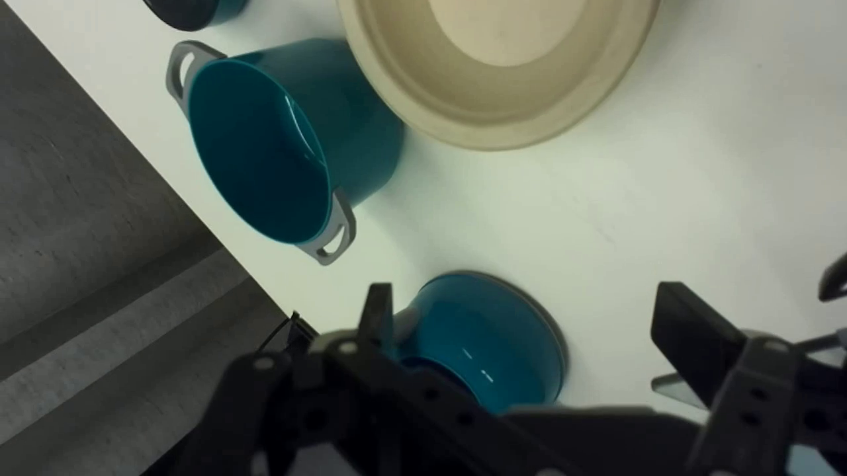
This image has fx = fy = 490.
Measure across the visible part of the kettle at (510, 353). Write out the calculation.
Physical size ≈ 11.7 cm
Opposite edges: (413, 298), (563, 383)
Apparent size = √((563 - 413)² + (383 - 298)²) = 172 px
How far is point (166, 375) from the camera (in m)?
0.686
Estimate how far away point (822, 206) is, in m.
0.212
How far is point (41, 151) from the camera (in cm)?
67.0
